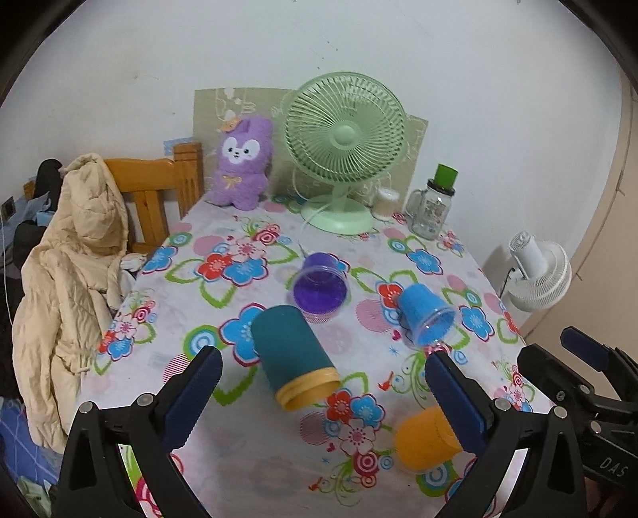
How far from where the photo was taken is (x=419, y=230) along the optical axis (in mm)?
564

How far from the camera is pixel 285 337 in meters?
0.239

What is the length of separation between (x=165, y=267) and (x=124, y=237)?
1.387ft

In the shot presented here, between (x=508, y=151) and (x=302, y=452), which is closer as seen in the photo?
(x=302, y=452)

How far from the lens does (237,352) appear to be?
27.3 cm

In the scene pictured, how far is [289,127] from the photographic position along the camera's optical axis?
363 millimetres

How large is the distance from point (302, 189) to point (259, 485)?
63.1 centimetres

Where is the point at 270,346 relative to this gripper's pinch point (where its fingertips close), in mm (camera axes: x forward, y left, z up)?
(105, 51, -33)

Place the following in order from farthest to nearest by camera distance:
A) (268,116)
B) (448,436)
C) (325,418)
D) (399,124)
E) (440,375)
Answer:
(268,116)
(399,124)
(325,418)
(448,436)
(440,375)

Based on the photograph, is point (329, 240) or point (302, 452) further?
point (329, 240)

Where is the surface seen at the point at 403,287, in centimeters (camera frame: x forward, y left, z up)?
(41.3, -14.4, -1.6)

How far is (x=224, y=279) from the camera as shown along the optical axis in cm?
36.1

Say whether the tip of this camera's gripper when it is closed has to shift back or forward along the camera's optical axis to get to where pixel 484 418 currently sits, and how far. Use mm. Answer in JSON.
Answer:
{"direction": "back", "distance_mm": 73}

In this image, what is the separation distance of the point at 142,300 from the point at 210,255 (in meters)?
0.147

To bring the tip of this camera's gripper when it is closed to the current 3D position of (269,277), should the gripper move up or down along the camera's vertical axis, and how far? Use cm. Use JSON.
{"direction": "up", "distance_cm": 3.5}

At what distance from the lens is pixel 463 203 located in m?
0.656

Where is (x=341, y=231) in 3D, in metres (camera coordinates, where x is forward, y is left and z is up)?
(0.513, -0.042, 0.099)

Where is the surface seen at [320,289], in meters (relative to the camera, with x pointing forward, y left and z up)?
(0.369, 0.001, -0.018)

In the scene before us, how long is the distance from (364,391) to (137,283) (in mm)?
377

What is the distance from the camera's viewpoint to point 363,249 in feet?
1.583

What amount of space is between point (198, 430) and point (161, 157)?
0.665 metres

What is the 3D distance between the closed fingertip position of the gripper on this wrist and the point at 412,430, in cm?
15.4

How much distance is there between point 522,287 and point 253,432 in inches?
34.88

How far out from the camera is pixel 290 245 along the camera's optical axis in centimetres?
45.5

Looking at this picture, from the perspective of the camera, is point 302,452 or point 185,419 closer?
point 185,419

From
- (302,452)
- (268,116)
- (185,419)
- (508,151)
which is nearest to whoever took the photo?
(185,419)

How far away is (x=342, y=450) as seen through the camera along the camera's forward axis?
0.204 metres
